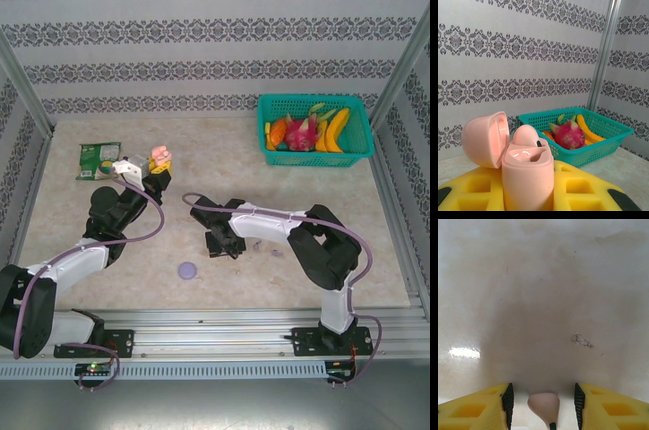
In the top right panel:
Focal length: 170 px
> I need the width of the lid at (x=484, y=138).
about 0.8 in
